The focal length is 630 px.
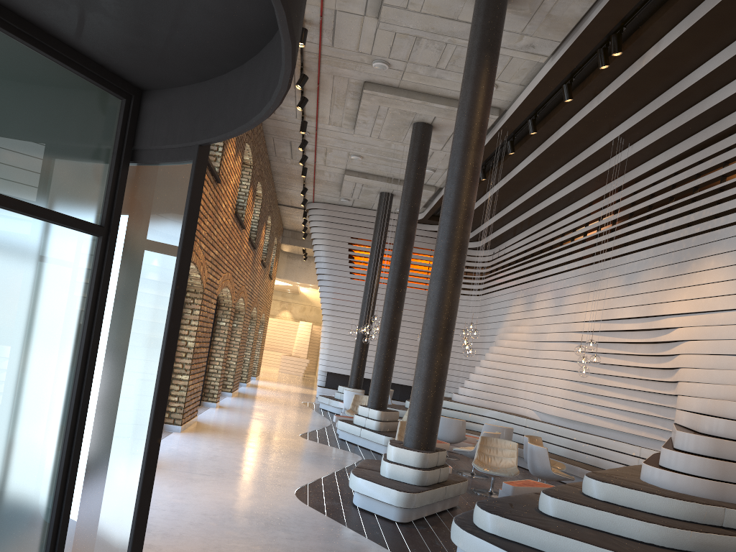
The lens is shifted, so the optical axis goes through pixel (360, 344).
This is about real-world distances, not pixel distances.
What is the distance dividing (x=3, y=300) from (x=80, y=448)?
2.58 feet

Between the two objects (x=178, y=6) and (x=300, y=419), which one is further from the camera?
(x=300, y=419)

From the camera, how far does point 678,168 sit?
9.23 metres

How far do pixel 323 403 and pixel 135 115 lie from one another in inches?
565

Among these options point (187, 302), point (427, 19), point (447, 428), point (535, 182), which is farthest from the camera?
point (535, 182)

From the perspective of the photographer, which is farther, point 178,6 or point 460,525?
point 460,525

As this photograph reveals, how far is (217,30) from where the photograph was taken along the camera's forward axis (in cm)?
225

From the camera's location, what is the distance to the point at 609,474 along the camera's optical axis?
20.0ft

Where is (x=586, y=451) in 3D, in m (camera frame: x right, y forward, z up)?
(4.01, 11.24, -1.89)

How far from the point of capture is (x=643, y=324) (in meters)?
9.45

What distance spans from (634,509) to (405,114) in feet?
27.1

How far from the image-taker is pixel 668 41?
735 cm

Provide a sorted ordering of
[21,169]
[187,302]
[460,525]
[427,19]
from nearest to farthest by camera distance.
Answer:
[21,169]
[460,525]
[427,19]
[187,302]

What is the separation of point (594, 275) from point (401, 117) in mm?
4488

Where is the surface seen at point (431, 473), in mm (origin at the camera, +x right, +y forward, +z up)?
(779, 6956, -1413)

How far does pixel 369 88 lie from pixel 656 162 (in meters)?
4.70

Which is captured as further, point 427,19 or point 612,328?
point 612,328

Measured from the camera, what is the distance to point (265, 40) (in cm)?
227

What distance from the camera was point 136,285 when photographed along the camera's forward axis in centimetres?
294

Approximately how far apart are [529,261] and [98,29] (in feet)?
45.5

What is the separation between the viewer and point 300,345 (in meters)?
35.2

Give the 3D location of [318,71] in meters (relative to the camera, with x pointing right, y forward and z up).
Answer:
(-0.70, 10.46, 4.51)

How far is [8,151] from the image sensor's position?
8.09 ft
